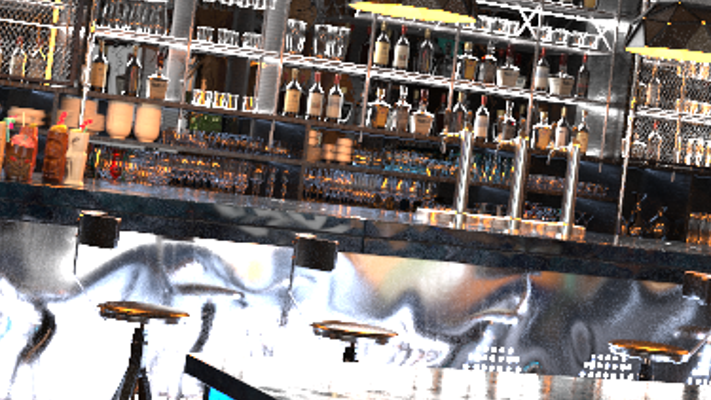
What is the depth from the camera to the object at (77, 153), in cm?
646.8
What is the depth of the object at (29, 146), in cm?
662.6
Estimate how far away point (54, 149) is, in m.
6.520
